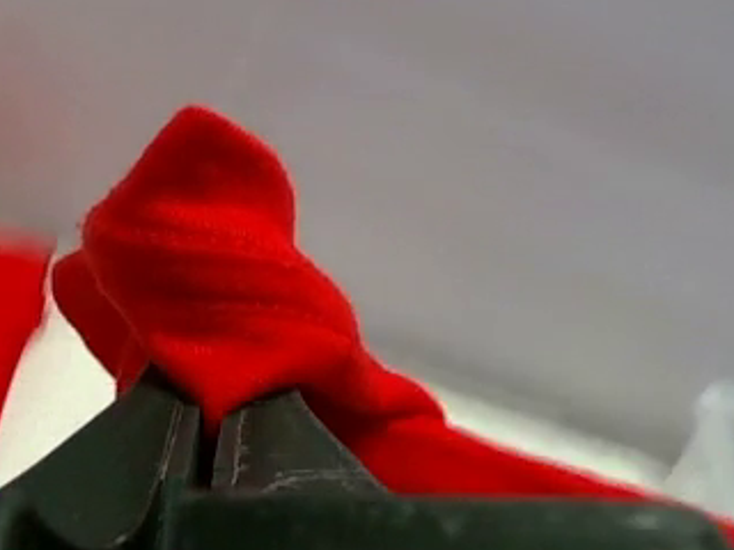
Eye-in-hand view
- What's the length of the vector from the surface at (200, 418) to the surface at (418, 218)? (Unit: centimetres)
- around 72.4 centimetres
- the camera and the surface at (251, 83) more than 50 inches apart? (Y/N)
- N
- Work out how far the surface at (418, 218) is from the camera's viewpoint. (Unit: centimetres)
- around 82.8 centimetres
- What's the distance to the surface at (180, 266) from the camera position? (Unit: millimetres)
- around 126 millimetres
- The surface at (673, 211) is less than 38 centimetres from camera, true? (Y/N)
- N
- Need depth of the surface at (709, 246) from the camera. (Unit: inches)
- around 33.4 inches
